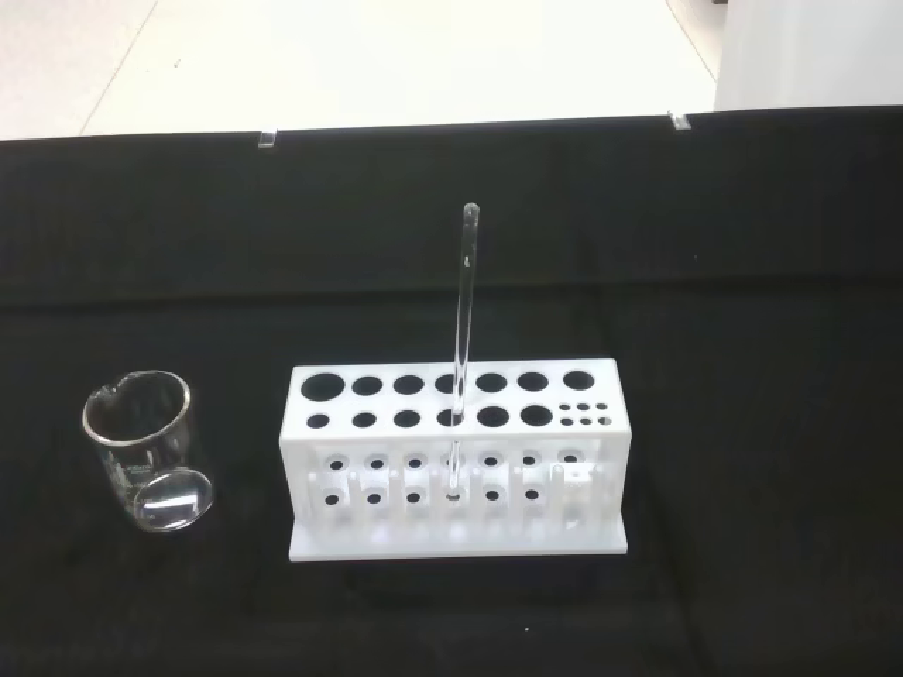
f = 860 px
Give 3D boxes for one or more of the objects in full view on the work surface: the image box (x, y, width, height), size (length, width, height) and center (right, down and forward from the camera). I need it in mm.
- white test tube rack: [279, 358, 352, 203], [224, 100, 90], [3, 83, 595] mm
- glass beaker: [82, 371, 131, 161], [70, 67, 96], [-207, 80, 601] mm

